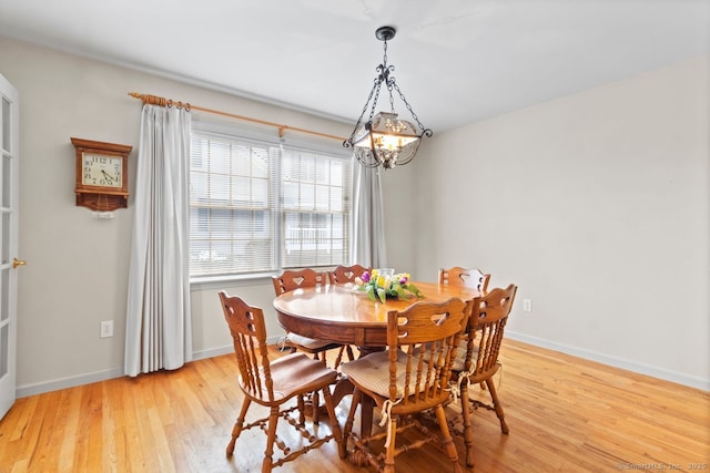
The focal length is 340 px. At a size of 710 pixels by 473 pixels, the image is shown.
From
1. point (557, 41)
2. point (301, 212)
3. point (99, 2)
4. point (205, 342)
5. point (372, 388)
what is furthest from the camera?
point (301, 212)

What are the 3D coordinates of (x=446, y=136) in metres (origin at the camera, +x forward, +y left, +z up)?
(4.57, -1.23, 1.35)

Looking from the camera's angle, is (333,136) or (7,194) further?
(333,136)

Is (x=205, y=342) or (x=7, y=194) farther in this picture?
(x=205, y=342)

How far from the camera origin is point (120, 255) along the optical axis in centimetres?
279

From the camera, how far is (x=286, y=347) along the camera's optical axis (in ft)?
11.5

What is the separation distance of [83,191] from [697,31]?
179 inches

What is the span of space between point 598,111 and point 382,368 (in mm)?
3191

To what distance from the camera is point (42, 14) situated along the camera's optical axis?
2.17m

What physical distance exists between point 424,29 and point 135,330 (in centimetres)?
315

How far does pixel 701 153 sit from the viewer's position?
8.75 feet

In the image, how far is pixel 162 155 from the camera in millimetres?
2906

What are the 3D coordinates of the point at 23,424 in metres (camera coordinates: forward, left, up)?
(2.08, 2.03, -1.16)

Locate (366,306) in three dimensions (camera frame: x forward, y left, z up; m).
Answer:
(1.96, -0.07, -0.40)

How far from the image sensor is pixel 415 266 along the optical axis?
16.3ft

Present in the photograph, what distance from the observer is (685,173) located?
2.74 m

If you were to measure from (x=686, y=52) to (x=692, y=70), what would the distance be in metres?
0.19

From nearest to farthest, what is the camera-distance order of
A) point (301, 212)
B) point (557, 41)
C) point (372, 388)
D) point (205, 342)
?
point (372, 388) → point (557, 41) → point (205, 342) → point (301, 212)

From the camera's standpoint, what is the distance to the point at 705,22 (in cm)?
222

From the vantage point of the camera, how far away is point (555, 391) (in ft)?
8.48

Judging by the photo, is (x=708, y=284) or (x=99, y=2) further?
(x=708, y=284)

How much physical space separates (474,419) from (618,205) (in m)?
2.37

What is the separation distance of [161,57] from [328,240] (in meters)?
2.41
